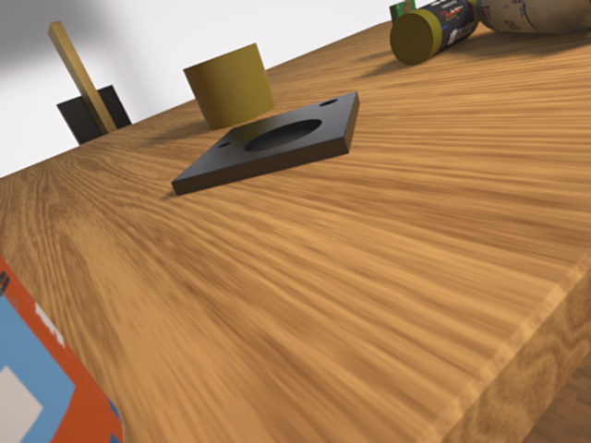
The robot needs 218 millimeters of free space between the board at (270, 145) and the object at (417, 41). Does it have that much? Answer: No
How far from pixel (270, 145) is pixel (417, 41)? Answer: 200 millimeters
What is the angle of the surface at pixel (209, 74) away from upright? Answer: 1 degree
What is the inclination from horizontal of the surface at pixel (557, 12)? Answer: 71 degrees
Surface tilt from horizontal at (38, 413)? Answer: 90 degrees
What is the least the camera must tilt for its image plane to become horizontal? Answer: 66 degrees
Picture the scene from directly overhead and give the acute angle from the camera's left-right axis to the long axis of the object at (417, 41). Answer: 42 degrees
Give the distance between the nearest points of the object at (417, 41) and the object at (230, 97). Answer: 130 millimeters
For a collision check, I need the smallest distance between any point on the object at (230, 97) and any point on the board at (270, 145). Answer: 71 millimeters
